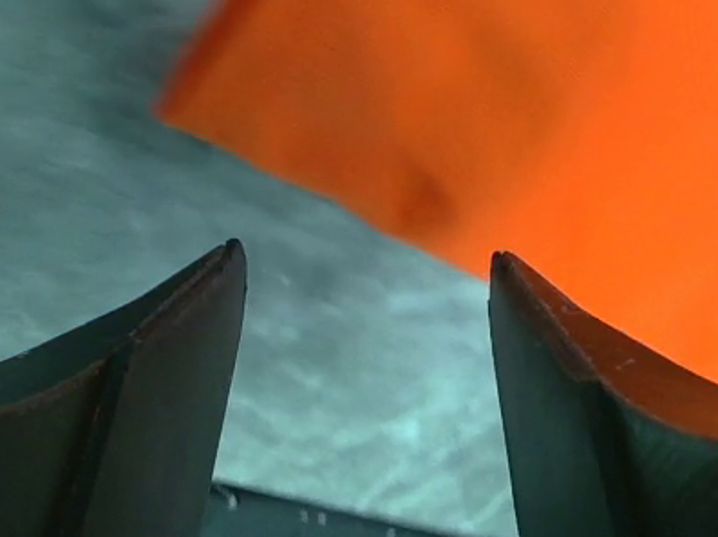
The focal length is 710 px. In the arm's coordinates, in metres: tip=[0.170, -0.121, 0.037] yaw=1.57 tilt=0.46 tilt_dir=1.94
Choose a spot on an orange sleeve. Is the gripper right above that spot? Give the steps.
Orange sleeve: pixel (615, 15)
Going straight down, the gripper lands at: (319, 180)
Error right in the picture ≈ 0.076 m
Error up in the picture ≈ 0.030 m
Picture right, in the arm's axes = (cos(yaw), sin(yaw)) = (cos(1.57), sin(1.57)) = (0.001, 1.000)
Picture up, in the arm's axes = (-sin(yaw), cos(yaw)) = (-1.000, 0.001)
Move = error right × picture right + error up × picture up = 0.076 × (0.001, 1.000) + 0.030 × (-1.000, 0.001) = (-0.030, 0.076) m
New position = tip + move = (0.170, -0.121) + (-0.030, 0.076) = (0.140, -0.045) m
Distance to move = √((-0.030)² + 0.076²) = 0.082 m
Lined up (within 0.02 m)? 0.082 ≥ 0.02, so no
